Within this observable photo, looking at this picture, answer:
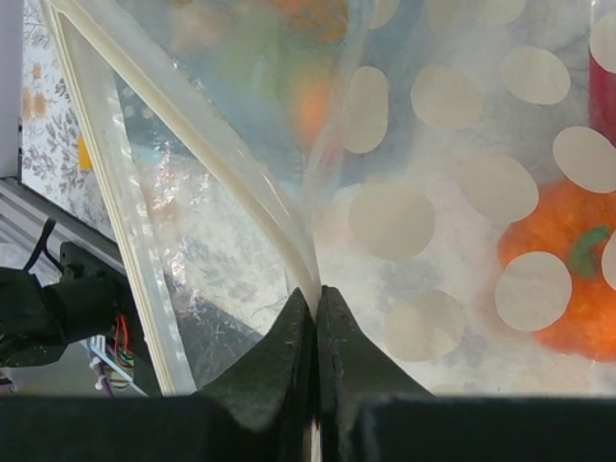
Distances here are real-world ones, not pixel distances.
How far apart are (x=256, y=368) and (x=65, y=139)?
1.956ft

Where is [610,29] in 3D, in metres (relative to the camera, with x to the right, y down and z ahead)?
(0.140, -0.093, 0.250)

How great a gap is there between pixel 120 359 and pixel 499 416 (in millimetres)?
618

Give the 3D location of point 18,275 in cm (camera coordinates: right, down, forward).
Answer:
(-26.6, 4.1, 51.1)

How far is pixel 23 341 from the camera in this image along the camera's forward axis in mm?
486

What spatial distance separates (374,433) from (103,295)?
0.57 m

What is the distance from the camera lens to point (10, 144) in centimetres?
76.0

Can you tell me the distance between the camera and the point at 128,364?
59.0cm

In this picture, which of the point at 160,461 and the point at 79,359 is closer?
the point at 160,461

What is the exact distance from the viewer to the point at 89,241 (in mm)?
600

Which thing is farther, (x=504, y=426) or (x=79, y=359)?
(x=79, y=359)

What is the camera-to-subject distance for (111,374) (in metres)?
0.62

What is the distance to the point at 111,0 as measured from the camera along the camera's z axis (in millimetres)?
138

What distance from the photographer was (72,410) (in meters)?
0.03

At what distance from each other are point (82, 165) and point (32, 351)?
8.14 inches

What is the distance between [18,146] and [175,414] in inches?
33.07

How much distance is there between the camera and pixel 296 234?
0.12m

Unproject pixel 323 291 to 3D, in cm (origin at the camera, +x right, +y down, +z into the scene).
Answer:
(0.4, 1.5, 13.7)

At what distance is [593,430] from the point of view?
0.03 meters

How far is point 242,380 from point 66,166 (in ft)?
1.99
